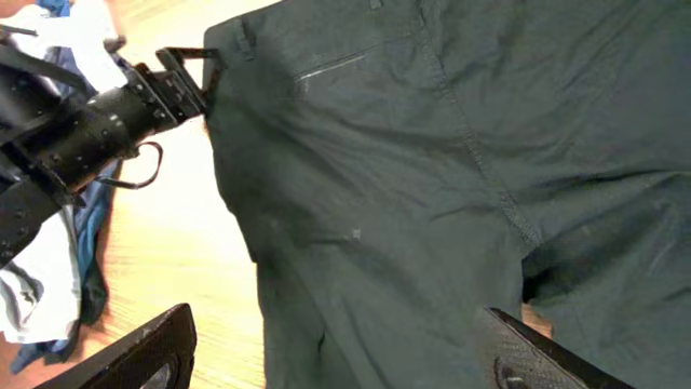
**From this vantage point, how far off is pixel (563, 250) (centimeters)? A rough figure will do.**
29 centimeters.

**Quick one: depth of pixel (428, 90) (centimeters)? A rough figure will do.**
33 centimeters.

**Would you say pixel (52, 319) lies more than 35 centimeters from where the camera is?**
Yes.

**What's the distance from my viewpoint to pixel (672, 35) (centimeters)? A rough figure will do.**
26 centimeters.

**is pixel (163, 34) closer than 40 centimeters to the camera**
No.

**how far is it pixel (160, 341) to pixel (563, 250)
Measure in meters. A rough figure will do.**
0.31 meters.

